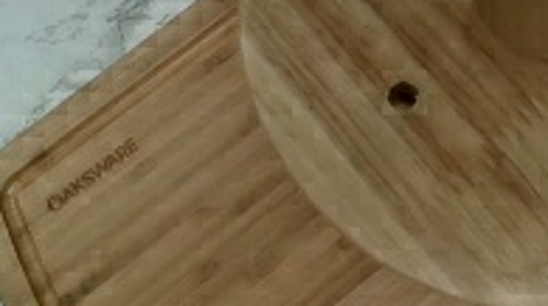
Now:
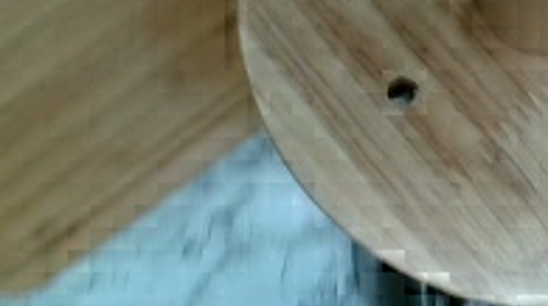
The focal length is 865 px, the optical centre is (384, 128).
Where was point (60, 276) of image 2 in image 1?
out of view
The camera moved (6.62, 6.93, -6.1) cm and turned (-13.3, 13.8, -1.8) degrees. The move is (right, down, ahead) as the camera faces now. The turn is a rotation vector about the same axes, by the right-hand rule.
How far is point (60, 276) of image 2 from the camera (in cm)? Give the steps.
In image 1: out of view, so can't triangulate
Estimated depth ≈ 44.5 cm
